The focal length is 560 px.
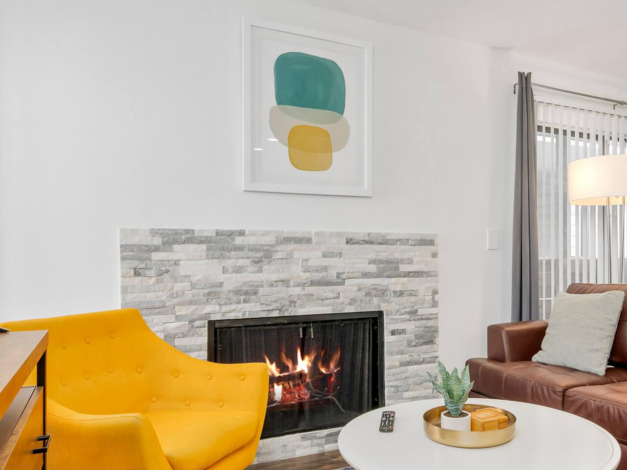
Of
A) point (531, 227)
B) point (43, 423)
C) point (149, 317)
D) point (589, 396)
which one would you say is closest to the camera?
point (43, 423)

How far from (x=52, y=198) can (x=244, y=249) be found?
0.86 metres

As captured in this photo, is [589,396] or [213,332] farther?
[213,332]

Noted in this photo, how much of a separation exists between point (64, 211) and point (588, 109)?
11.3 feet

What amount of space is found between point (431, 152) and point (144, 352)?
2007 mm

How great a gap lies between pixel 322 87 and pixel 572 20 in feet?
4.94

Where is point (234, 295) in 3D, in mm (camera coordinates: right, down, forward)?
(-383, 311, 2961)

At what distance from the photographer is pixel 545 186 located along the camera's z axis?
3.77m

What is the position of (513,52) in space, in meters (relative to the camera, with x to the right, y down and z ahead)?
(1.37, -1.25, 3.71)

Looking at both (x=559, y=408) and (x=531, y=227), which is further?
(x=531, y=227)

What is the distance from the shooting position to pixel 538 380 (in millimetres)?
2650

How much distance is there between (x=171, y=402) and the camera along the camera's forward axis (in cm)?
243

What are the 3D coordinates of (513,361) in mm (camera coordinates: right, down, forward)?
(1159, 731, 3078)

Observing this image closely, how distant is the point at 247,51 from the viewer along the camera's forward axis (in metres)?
3.03

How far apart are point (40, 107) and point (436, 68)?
2147mm

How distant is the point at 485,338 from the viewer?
358 centimetres

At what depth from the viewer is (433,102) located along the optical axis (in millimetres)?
3486

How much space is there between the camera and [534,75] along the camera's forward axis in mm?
3790

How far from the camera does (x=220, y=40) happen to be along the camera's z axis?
3.03 m

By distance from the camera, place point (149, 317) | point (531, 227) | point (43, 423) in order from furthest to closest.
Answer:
1. point (531, 227)
2. point (149, 317)
3. point (43, 423)

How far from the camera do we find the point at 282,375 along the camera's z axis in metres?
3.14

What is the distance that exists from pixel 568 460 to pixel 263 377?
4.11ft

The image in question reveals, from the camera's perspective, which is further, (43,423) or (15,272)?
(15,272)
